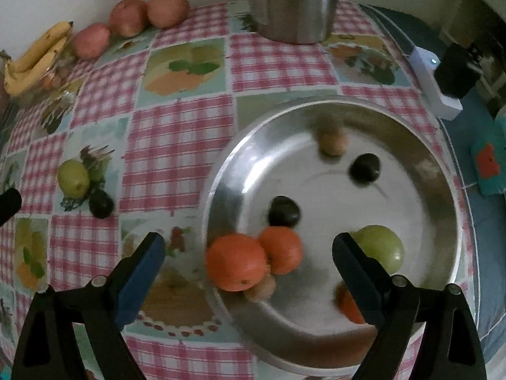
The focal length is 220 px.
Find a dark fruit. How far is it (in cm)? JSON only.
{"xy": [285, 211], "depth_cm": 16.1}
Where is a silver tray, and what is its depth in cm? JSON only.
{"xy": [297, 331], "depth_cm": 14.0}
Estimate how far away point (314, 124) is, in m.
0.191
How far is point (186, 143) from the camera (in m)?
0.212
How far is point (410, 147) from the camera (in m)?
0.169
